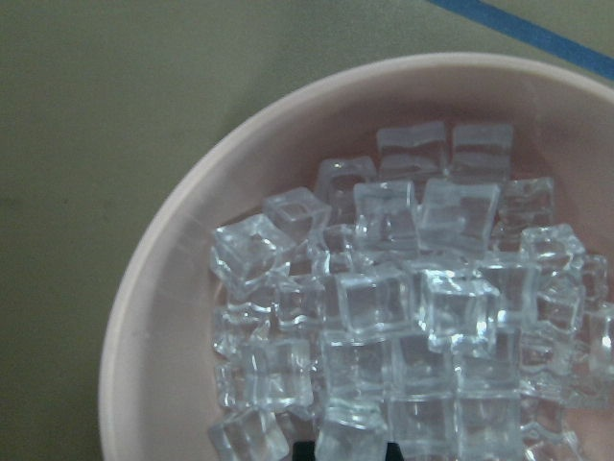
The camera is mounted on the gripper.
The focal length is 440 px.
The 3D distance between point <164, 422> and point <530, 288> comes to 0.140 m.
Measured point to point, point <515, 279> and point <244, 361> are 0.108 m apart.
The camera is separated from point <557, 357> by 0.172 m.
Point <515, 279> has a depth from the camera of 0.161 m.
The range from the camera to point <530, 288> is 0.163 m.
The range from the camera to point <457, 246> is 0.158 m.
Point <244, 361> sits 0.177 m from the camera.
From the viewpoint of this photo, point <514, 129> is 0.153 m away.
